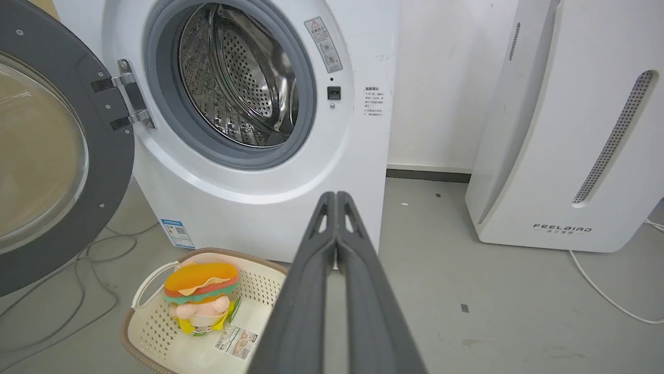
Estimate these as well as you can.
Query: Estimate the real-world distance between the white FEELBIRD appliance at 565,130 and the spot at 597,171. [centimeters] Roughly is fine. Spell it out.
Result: Fourteen centimetres.
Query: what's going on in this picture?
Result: a gripper points toward an open white front-loading machine, with a basket of colorful toy-like items on the grey floor and another white appliance off to the right.
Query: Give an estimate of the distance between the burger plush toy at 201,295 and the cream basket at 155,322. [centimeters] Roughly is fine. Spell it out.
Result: Eleven centimetres.
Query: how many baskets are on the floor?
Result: just one
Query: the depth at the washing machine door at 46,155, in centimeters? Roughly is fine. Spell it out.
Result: Forty centimetres.
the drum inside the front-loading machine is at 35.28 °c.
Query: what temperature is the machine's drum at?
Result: 35.28 °c
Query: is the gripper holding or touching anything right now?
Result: no, it doesn't look like it's holding anything.
